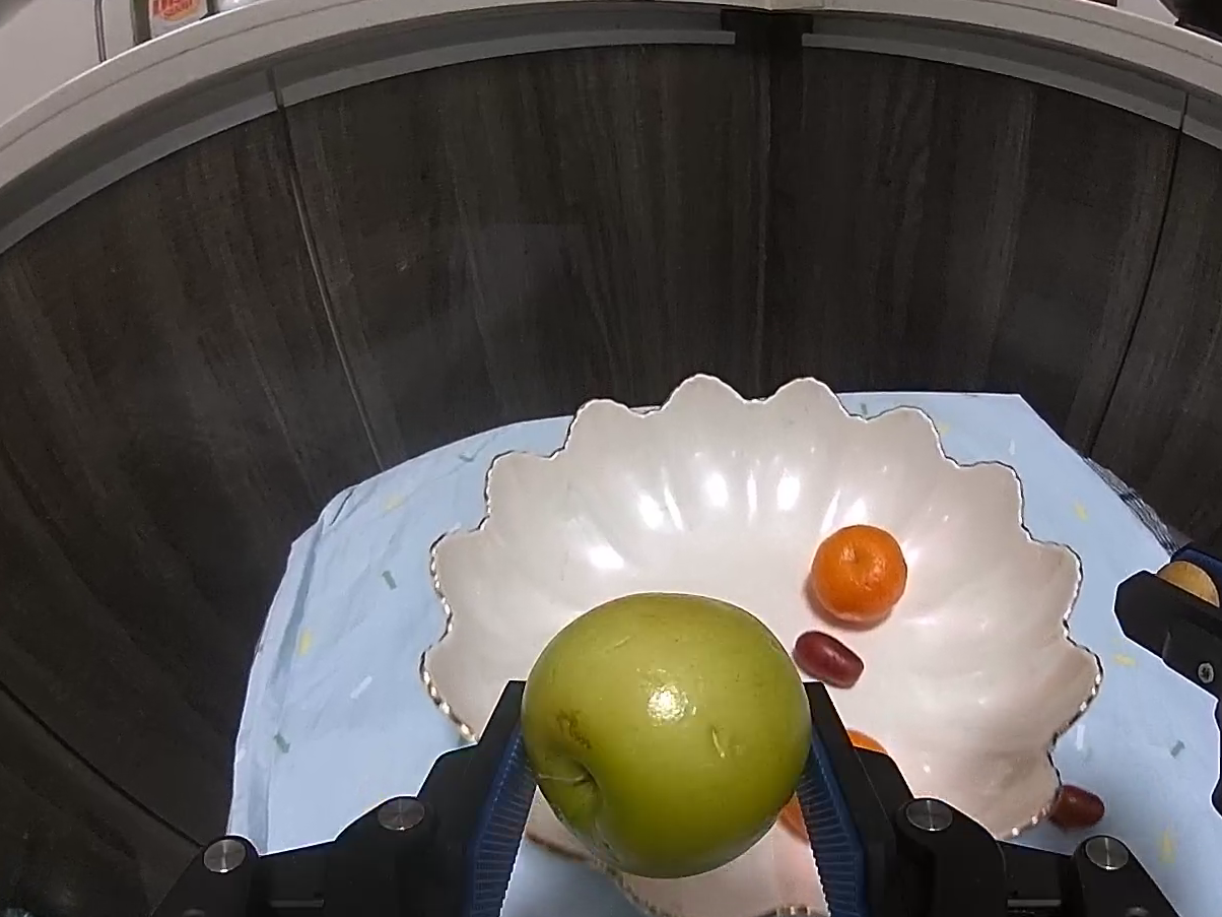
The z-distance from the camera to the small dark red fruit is 27 centimeters.
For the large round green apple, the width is 4 centimeters.
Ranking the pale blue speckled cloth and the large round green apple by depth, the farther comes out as the pale blue speckled cloth.
